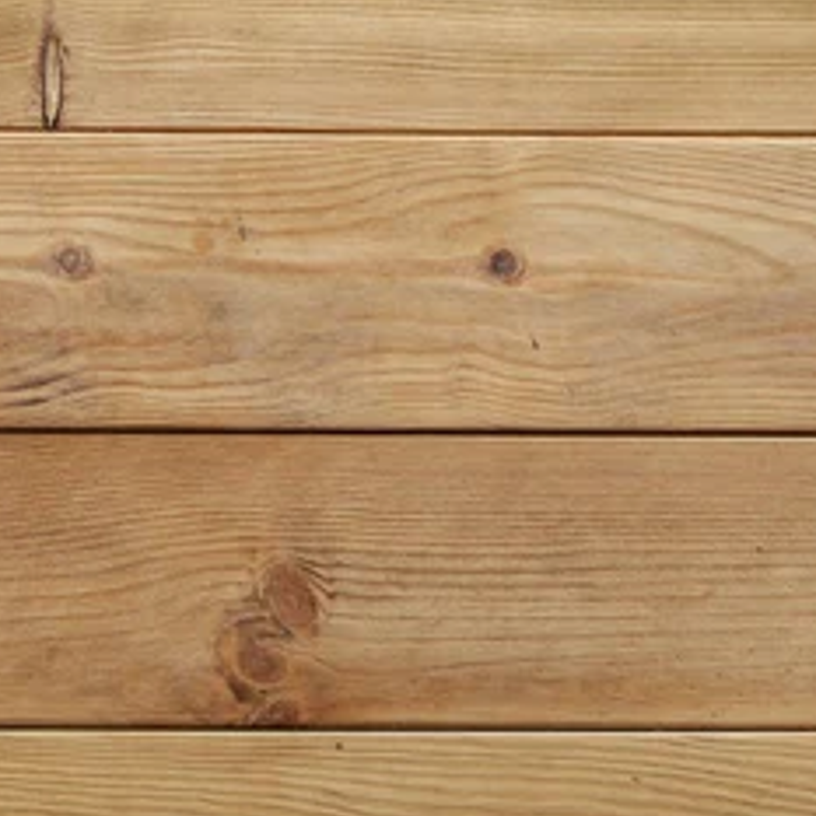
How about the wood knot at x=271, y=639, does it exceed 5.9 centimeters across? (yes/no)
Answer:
no
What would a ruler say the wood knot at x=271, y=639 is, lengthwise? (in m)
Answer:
0.055
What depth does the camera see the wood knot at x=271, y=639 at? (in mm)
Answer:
939
